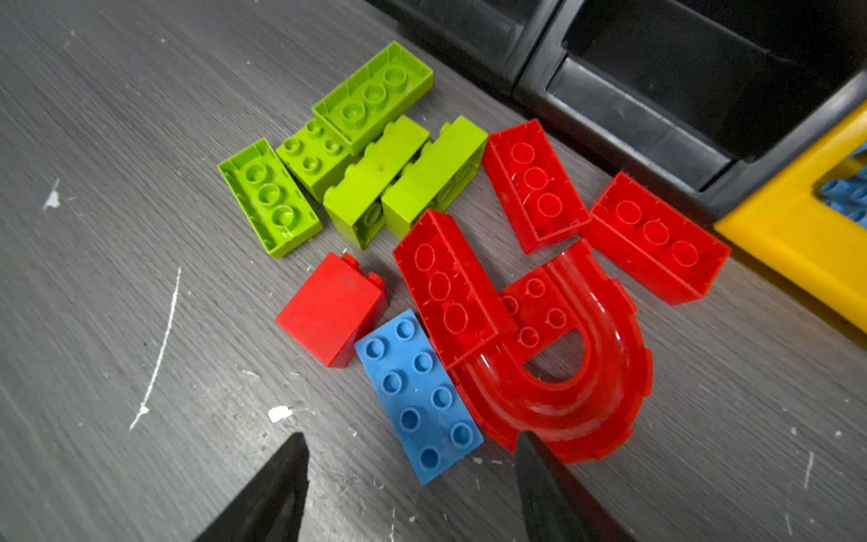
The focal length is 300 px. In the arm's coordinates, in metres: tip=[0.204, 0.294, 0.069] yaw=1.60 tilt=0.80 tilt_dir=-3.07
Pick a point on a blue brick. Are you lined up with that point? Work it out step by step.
Blue brick: at (426, 409)
Spot straight below the gripper: (416, 429)
Offset right in the image: about 0.004 m
Offset up in the image: about 0.008 m
Image right, in the arm's axes = (cos(yaw), sin(yaw)) = (cos(1.60), sin(1.60)) = (-0.029, 1.000)
Image up, in the arm's axes = (-sin(yaw), cos(yaw)) = (-1.000, -0.029)
Move = offset right * image right + offset up * image up = 0.004 * (-0.029, 1.000) + 0.008 * (-1.000, -0.029) = (-0.008, 0.004) m
New position = tip + move = (0.204, 0.294) + (-0.008, 0.004) = (0.196, 0.298) m
Distance to move = sqrt((-0.008)^2 + 0.004^2) = 0.009 m
Lined up (within 0.02 m)? 0.009 < 0.02, so yes
